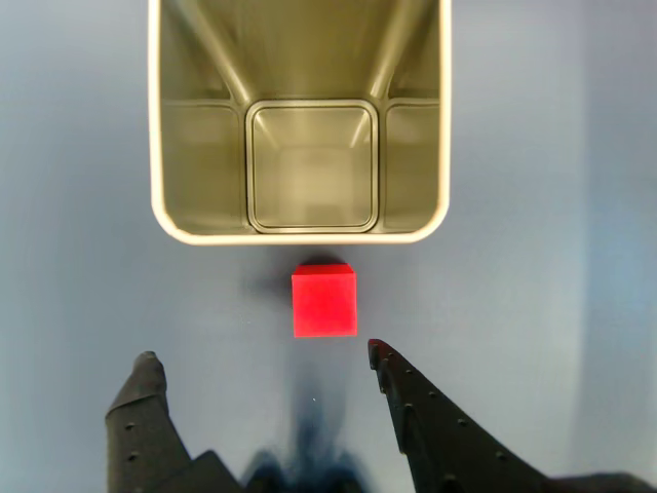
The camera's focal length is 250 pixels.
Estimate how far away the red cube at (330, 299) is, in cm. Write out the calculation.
Physical size: about 3.5 cm
Opposite edges: (292, 301), (355, 299)
Apparent size = sqrt((355 - 292)^2 + (301 - 299)^2) = 63 px
Distance = focal length * physical size / apparent size = 250 * 3.5 / 63 = 13.9 cm
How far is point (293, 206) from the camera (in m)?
0.17
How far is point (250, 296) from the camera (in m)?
0.18
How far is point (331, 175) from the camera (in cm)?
17.0
